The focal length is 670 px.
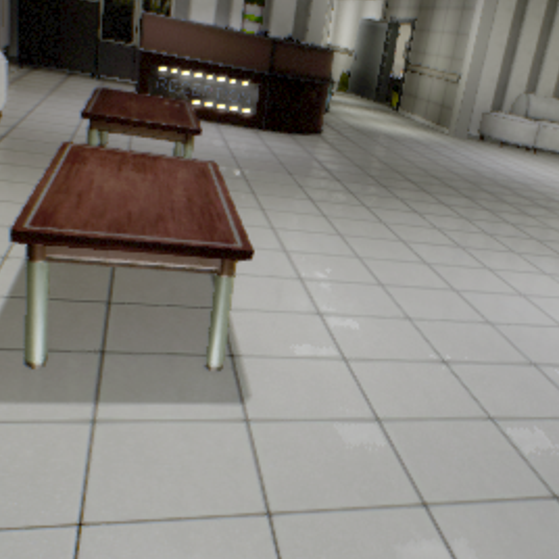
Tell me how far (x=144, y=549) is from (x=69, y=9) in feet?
35.0

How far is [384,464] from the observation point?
7.43 feet

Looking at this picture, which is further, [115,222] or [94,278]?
[94,278]

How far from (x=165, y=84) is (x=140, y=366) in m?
6.72

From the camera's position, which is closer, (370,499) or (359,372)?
(370,499)

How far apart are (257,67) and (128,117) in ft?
14.1

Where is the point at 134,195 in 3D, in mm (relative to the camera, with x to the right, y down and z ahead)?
(-591, -362, 3033)

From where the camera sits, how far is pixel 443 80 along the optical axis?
13.9 metres

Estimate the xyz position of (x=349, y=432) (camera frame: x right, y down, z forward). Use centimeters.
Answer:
(27, 56, 243)

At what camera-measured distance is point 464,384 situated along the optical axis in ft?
9.50

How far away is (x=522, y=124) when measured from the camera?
40.8 feet

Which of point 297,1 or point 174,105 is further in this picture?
point 297,1

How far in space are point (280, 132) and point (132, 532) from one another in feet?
25.7

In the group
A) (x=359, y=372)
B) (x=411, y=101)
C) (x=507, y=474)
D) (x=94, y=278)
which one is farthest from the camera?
(x=411, y=101)

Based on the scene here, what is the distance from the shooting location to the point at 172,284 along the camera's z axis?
357 cm

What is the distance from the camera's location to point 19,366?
262cm

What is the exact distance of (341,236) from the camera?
193 inches

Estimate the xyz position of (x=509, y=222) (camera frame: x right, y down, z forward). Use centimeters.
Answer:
(230, -57, 631)

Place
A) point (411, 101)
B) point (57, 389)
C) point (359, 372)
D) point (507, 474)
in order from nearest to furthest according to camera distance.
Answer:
point (507, 474) < point (57, 389) < point (359, 372) < point (411, 101)

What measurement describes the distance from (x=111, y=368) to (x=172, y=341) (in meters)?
0.34

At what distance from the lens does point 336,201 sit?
19.6 feet

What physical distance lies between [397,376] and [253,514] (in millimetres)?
1128

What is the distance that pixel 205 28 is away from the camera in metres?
8.61
